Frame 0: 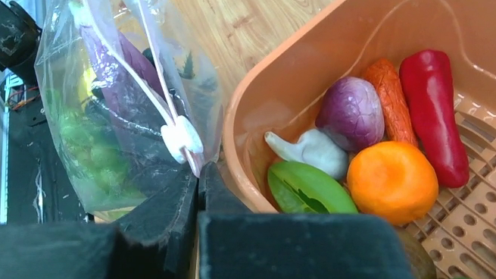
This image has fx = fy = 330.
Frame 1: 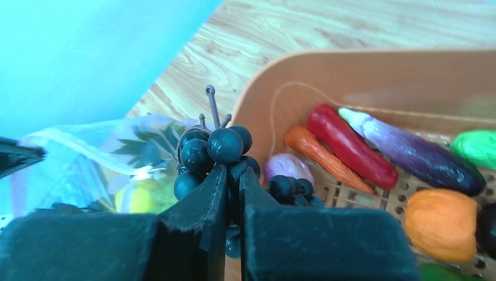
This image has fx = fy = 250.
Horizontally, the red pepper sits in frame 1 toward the right.
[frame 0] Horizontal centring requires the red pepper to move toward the left.
